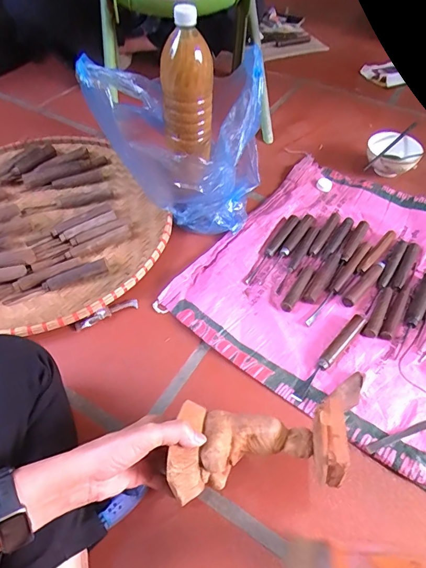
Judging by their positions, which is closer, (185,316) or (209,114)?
(185,316)

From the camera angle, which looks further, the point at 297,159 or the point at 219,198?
the point at 297,159

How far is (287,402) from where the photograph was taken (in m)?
0.547

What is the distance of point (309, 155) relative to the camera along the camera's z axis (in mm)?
920

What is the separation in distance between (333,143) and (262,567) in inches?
34.36

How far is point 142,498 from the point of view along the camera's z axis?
475 millimetres

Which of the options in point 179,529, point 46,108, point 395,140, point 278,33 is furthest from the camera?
point 278,33

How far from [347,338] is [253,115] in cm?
37.6

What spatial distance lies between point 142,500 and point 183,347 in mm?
210

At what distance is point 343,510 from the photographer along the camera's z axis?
474 millimetres

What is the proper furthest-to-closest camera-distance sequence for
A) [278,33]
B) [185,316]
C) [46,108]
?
1. [278,33]
2. [46,108]
3. [185,316]

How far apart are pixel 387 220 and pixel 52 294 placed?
0.620 metres

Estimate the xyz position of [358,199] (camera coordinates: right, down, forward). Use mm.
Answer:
(292, -171, 805)

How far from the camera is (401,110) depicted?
1.056 meters

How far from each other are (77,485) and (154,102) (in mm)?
574

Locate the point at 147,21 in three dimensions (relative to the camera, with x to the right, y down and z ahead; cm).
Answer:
(-18.7, -75.5, 115.0)

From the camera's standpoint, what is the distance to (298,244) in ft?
2.383

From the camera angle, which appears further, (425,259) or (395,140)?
(395,140)

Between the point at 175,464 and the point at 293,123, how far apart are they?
0.892m

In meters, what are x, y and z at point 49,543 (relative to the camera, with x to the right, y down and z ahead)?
(-0.150, 0.237, 0.367)

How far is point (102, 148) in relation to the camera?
0.906m

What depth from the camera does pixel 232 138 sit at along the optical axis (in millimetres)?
701

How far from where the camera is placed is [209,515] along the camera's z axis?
466 millimetres
